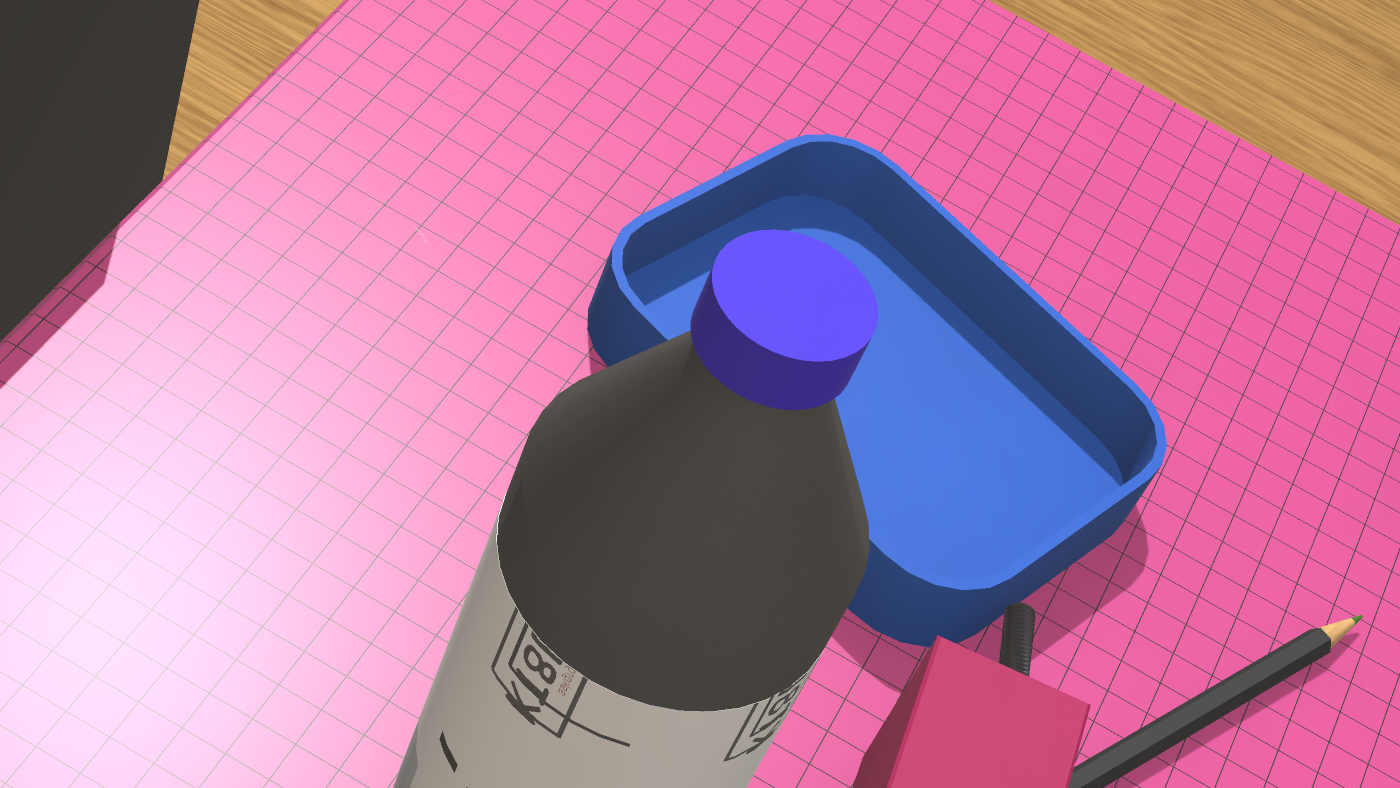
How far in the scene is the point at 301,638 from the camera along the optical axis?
625mm

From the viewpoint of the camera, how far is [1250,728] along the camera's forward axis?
0.69 metres

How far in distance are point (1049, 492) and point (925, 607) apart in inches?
2.82

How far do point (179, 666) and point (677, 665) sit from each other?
0.552 ft

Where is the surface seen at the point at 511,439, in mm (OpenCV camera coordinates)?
(-48, 11, 682)

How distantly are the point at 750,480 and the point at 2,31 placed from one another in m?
0.47

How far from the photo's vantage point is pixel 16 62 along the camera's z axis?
0.89 m

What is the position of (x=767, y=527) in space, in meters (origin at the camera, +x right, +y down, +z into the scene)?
(0.012, 0.024, 0.477)

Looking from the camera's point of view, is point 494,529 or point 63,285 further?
point 63,285

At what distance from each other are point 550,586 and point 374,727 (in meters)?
0.14

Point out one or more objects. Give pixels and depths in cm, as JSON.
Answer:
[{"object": "tray", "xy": [936, 391], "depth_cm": 73.2}]

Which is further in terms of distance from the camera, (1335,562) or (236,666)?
(1335,562)

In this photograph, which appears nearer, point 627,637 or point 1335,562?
point 627,637

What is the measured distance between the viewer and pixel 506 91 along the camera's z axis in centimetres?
76.4

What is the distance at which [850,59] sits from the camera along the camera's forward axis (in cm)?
81.7

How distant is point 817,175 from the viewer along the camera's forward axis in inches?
30.00

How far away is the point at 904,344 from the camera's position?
74.0cm

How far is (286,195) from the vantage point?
2.341 ft
